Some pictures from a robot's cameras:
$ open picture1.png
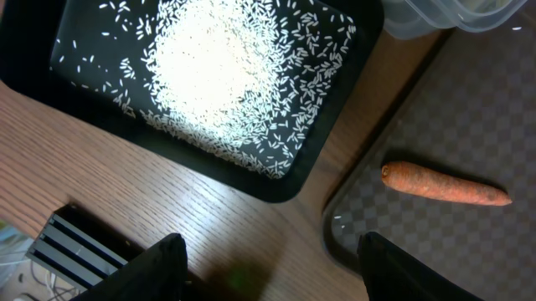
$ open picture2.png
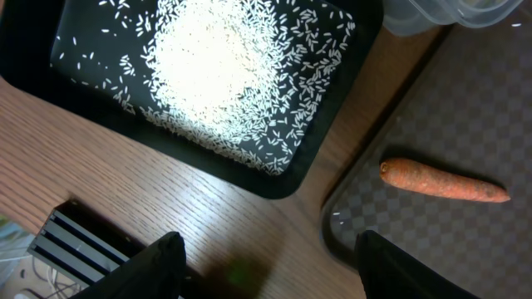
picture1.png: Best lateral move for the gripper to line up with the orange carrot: right.
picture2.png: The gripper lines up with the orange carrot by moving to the right.
